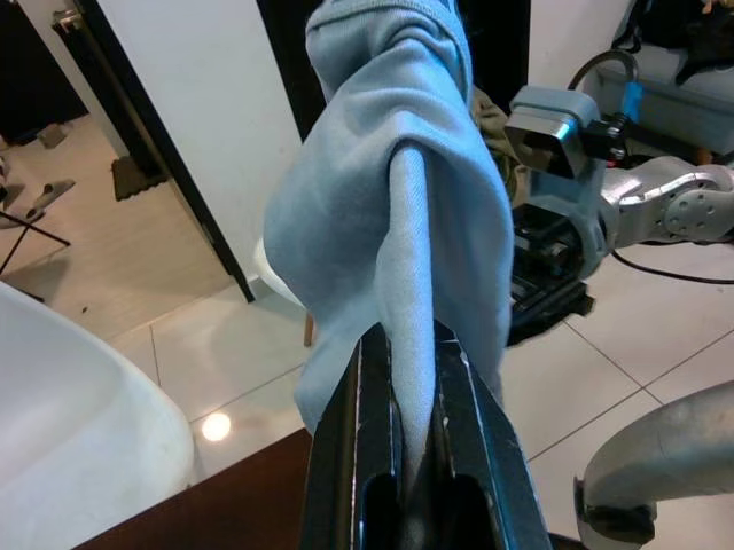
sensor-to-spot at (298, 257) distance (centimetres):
13.7
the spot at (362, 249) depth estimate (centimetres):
12.4
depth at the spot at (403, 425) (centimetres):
7.1
